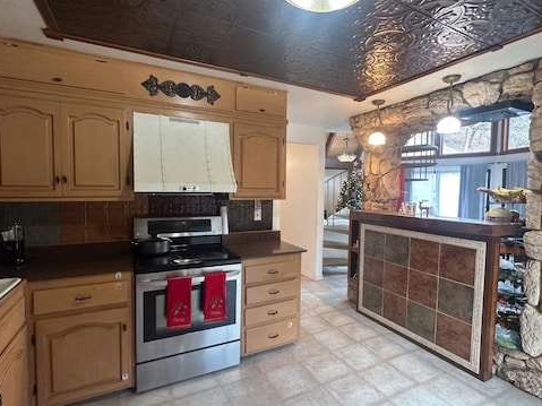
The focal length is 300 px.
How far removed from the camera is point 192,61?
2.33m

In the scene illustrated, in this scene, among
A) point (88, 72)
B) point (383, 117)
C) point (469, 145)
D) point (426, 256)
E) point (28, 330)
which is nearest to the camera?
point (28, 330)

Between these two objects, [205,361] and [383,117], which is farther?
[383,117]

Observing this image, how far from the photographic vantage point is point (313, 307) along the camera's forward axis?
3.82 m

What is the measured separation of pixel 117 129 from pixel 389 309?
320 cm

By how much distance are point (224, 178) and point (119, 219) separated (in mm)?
1005

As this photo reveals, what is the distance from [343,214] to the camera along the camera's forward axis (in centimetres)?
1126

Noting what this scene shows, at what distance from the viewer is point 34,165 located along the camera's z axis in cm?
219

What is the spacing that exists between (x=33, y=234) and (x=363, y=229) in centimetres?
324

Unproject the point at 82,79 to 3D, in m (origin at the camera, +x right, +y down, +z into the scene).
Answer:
(-1.40, -0.92, 2.27)

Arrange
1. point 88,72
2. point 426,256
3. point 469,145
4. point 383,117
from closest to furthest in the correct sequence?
point 88,72 < point 426,256 < point 383,117 < point 469,145

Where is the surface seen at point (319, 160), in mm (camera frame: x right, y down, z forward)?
(795, -685, 4670)

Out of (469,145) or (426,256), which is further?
(469,145)

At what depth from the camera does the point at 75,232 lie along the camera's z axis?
255 centimetres

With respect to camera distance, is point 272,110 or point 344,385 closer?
point 344,385

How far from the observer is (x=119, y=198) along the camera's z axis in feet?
7.93

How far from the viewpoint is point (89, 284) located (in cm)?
207

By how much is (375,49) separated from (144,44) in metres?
1.60

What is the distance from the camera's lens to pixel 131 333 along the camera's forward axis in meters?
2.21

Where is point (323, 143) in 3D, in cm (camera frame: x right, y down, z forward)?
(85, -96, 469)

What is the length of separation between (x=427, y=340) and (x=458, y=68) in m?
2.49

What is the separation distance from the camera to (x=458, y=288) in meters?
2.53

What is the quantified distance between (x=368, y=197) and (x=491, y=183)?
4.90m
